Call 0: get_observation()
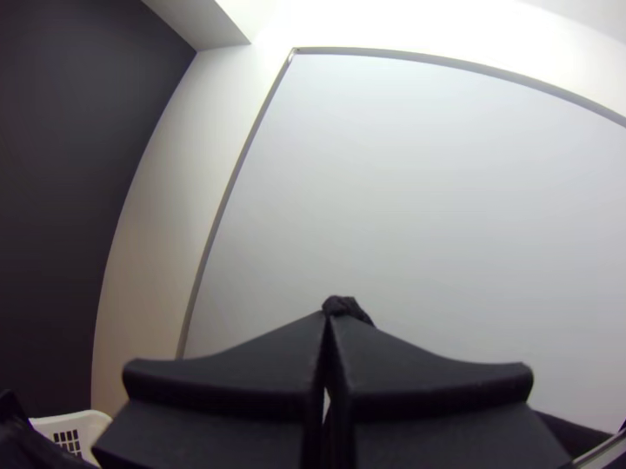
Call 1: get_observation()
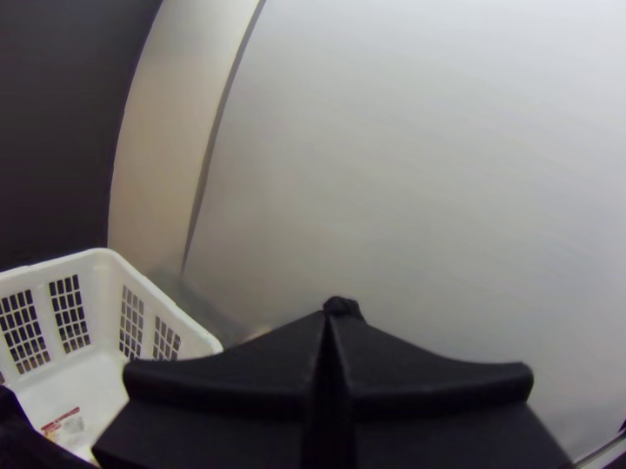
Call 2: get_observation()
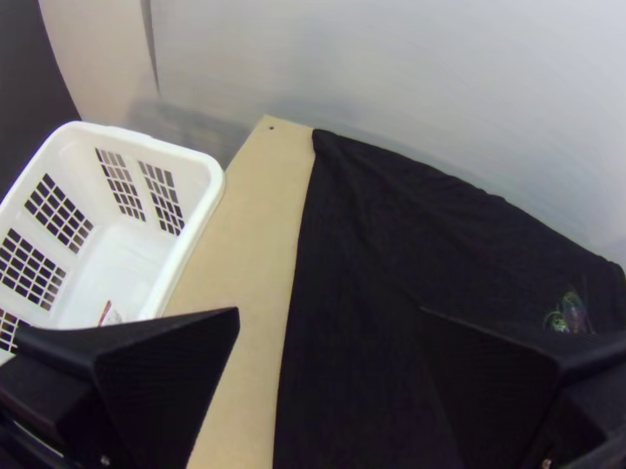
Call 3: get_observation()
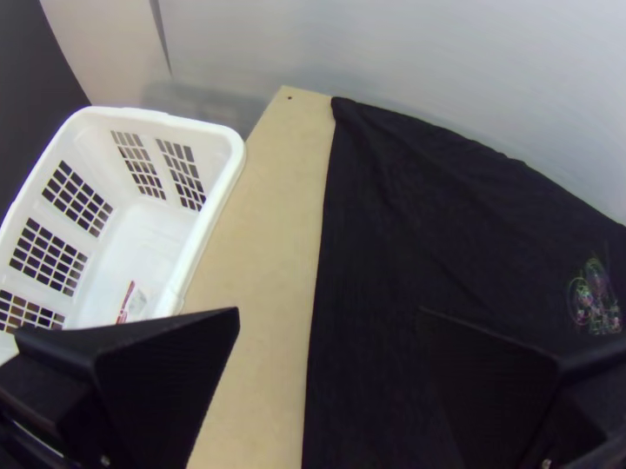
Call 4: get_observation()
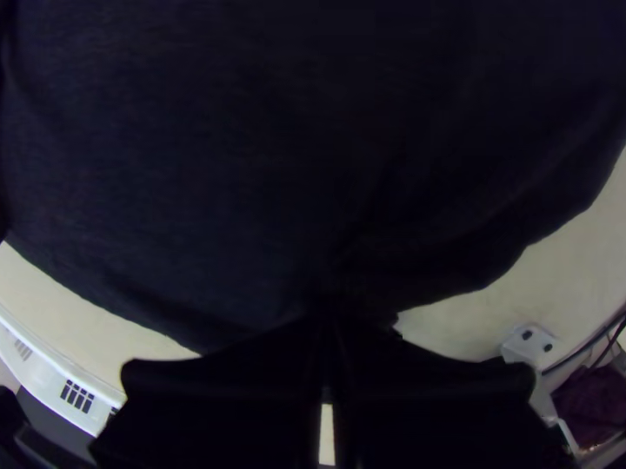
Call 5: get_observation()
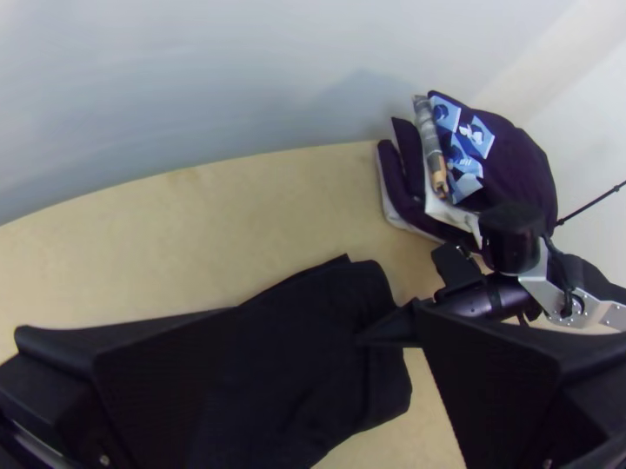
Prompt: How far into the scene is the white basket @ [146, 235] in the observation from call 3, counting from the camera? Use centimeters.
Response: 58.5 cm

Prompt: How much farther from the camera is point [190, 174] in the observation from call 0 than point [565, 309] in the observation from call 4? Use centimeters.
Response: 81.8 cm

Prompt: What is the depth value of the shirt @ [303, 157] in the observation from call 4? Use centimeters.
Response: 10.9 cm

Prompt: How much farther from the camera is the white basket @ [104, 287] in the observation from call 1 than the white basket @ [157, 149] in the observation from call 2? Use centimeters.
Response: 16.6 cm

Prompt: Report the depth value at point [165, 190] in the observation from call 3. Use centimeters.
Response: 56.0 cm

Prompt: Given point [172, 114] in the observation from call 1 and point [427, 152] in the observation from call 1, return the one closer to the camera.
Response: point [427, 152] in the observation from call 1

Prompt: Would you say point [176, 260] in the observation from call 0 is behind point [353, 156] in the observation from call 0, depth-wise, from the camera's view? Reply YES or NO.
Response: YES

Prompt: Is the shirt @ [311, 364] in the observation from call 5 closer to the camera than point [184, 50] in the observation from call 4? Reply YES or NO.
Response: NO

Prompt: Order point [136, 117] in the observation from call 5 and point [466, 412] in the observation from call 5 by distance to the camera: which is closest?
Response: point [466, 412] in the observation from call 5

